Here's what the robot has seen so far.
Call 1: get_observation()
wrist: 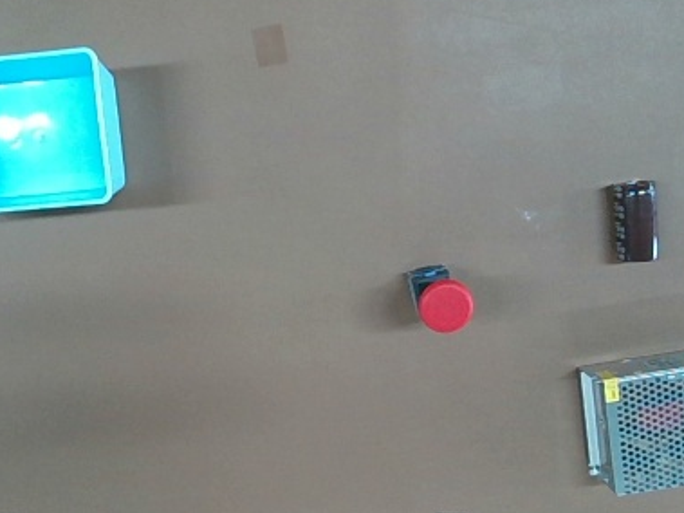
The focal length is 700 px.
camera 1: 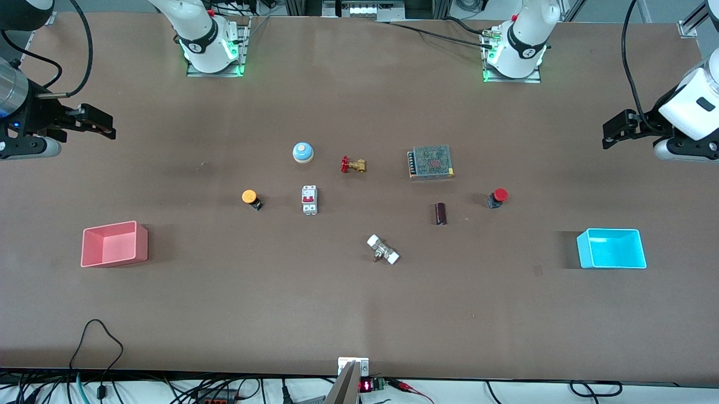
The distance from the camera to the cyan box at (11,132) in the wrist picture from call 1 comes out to 53.8 centimetres.
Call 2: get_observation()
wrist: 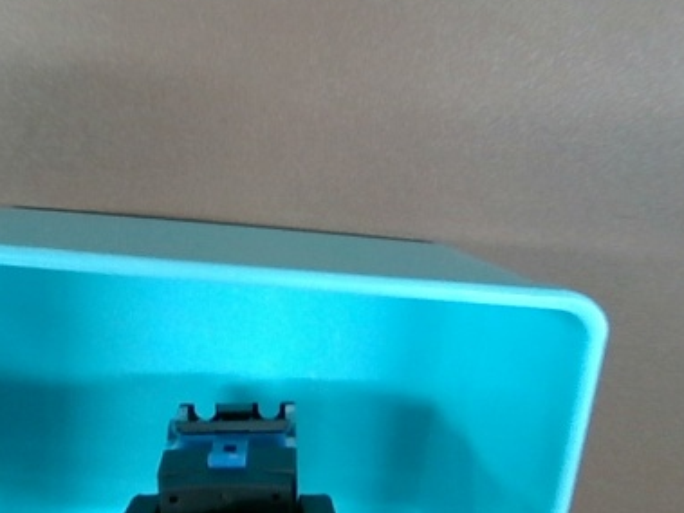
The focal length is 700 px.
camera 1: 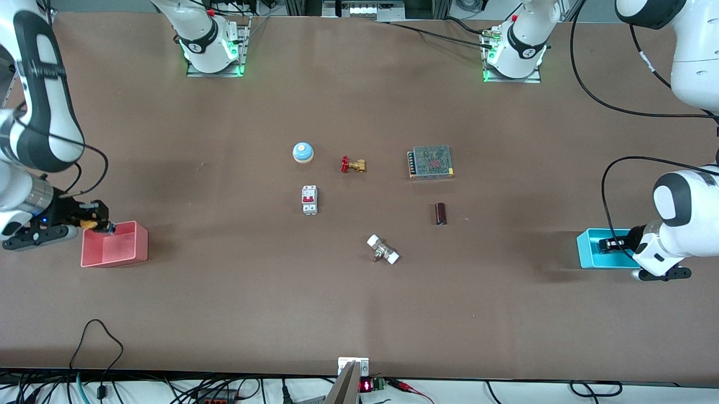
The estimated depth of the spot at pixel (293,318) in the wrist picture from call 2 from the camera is 18.8 centimetres.
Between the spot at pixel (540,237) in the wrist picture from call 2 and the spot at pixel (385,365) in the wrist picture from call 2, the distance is 5.4 centimetres.
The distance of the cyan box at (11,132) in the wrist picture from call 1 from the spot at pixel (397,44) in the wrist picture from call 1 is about 31.3 centimetres.
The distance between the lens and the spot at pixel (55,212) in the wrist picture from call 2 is 17.3 centimetres.
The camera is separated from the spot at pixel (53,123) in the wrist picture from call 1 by 54.0 centimetres.
